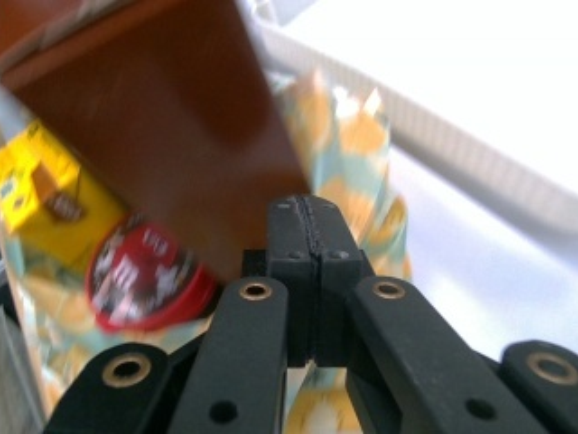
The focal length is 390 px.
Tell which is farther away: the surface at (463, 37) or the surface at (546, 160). the surface at (463, 37)
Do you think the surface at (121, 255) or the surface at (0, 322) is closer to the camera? the surface at (121, 255)
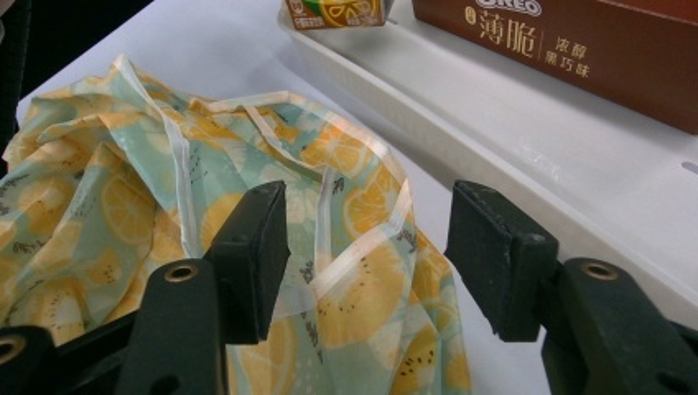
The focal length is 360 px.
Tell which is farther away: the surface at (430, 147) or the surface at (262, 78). the surface at (262, 78)
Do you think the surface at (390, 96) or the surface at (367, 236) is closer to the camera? the surface at (367, 236)
